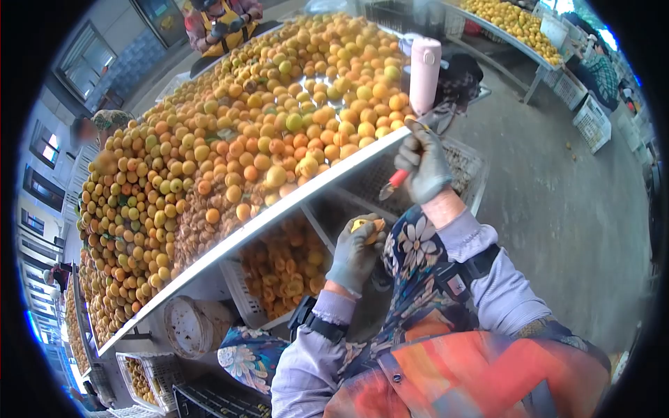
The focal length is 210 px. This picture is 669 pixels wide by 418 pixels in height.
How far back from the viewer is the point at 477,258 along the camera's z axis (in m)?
0.253

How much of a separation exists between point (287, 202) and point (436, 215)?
0.931ft

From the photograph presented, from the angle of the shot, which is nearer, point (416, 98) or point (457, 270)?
point (457, 270)

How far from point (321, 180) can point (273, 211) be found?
0.117m

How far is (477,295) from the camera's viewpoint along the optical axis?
0.263m

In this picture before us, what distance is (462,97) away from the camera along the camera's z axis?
42.5 centimetres

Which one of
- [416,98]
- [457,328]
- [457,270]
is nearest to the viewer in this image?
[457,270]

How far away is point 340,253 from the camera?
1.117 feet

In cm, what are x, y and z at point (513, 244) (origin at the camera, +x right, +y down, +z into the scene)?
(78.2, 12.8, 72.6)

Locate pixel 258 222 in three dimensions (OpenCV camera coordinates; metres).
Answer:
(-0.170, 0.013, 0.423)

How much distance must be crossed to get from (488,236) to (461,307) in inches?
7.21

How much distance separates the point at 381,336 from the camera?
0.393 metres

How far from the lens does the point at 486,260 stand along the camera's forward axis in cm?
24.6

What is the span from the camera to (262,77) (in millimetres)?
598

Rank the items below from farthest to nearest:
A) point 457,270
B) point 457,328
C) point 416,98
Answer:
1. point 416,98
2. point 457,328
3. point 457,270

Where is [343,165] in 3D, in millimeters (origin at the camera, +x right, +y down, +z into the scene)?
(6, -103, 428)

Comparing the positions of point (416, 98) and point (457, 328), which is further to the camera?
point (416, 98)

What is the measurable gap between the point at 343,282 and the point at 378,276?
0.364 meters

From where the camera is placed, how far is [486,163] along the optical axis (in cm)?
57.1

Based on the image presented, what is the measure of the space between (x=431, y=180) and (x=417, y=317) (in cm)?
26.0

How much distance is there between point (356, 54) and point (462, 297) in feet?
2.500

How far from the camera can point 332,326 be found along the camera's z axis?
0.964 feet
